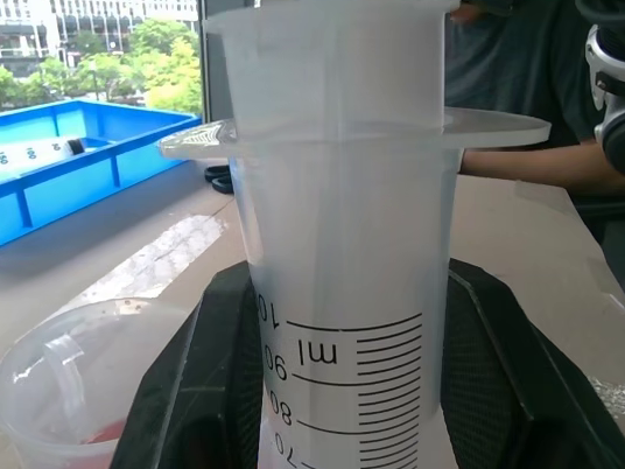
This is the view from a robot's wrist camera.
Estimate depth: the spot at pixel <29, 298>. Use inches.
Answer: Around 12.5 inches.
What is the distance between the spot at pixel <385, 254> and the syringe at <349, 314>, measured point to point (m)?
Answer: Around 0.011 metres.
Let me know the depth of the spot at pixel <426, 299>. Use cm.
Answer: Around 7.5 centimetres.
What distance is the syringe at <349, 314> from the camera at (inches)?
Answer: Around 2.8 inches.
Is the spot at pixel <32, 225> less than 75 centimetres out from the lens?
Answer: Yes.
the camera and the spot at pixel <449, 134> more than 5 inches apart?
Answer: No.
